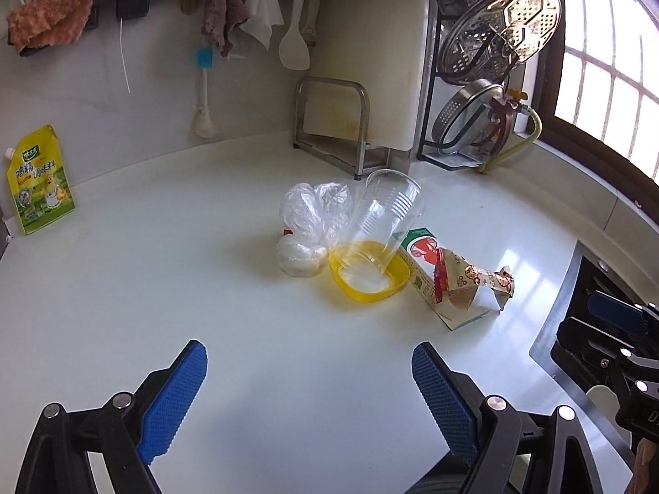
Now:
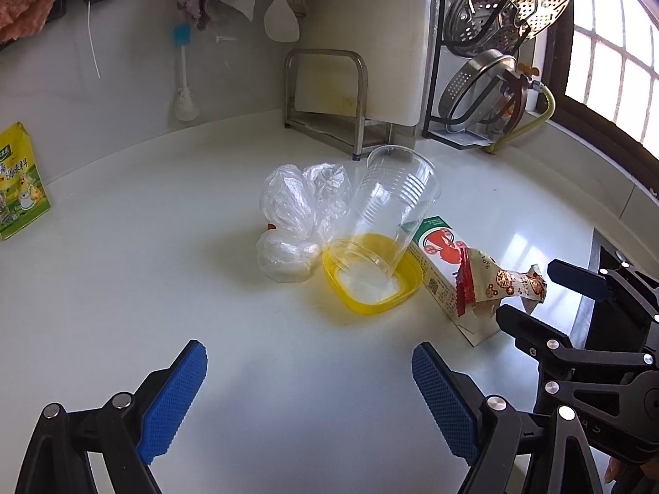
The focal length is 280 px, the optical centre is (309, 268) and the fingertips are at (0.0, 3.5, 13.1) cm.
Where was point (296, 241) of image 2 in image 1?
[309, 244]
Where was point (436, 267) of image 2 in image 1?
[421, 267]
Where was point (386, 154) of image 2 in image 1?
[382, 176]
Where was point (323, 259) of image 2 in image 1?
[329, 259]
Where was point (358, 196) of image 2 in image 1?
[358, 210]
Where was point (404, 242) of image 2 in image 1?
[393, 247]
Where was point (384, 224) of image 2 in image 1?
[378, 233]
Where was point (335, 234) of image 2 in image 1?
[339, 240]
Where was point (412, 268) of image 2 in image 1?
[400, 268]
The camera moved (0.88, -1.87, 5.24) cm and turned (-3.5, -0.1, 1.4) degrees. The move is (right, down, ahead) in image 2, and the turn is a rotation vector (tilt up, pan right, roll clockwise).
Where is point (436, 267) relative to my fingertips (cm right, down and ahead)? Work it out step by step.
In image 1: (421, 267)
Lens distortion: small
Without the rotation = (421, 267) rotated by (3.5, 0.1, -1.4) degrees = (422, 247)
Disparity in y = 247 - 267 = -20 px
Pixels from centre = 247 - 268 = -21 px
Depth = (focal length × move down - pixels from centre × move ahead) / disparity = (280 × (-1.87) - (-21) × 5.24) / (-20) = (-523.6 - (-110.04)) / (-20) = -413.56 / (-20) = 20.7 cm
Right of the camera ≈ 10.1 cm
Down from the camera ≈ -0.1 cm
Offset = (right, down, depth) - fingertips = (10.1, -0.1, 20.7) - (0.0, 3.5, 13.1) = (10.1, -3.6, 7.6) cm
Between the fingers? no
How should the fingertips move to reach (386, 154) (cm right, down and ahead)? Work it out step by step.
In image 1: (382, 176)
Lens distortion: small
Without the rotation = (382, 176) rotated by (3.5, 0.1, -1.4) degrees = (382, 155)
Disparity in x = 382 - 386 = -4 px, too small to triangulate
Estimated depth ≈ 20.3 cm
Right of the camera ≈ 6.1 cm
Down from the camera ≈ -9.0 cm
Offset = (right, down, depth) - fingertips = (6.1, -9.0, 20.3) - (0.0, 3.5, 13.1) = (6.1, -12.5, 7.2) cm
Between the fingers? no
